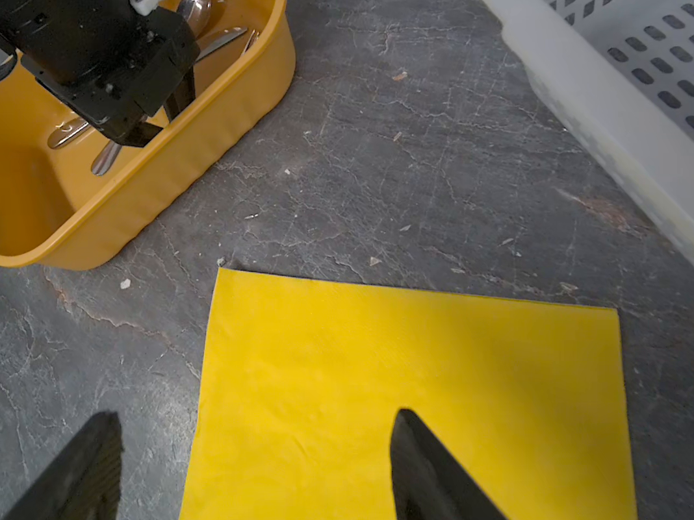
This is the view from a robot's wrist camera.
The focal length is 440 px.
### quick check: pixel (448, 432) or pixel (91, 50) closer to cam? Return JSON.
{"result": "pixel (91, 50)"}

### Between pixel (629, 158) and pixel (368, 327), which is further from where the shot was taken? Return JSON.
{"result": "pixel (368, 327)"}

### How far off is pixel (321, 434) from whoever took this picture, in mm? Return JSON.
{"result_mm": 238}

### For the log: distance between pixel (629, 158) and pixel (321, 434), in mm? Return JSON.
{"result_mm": 174}

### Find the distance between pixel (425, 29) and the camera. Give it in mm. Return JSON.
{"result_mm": 280}

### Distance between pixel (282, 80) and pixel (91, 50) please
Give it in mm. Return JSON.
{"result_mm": 119}

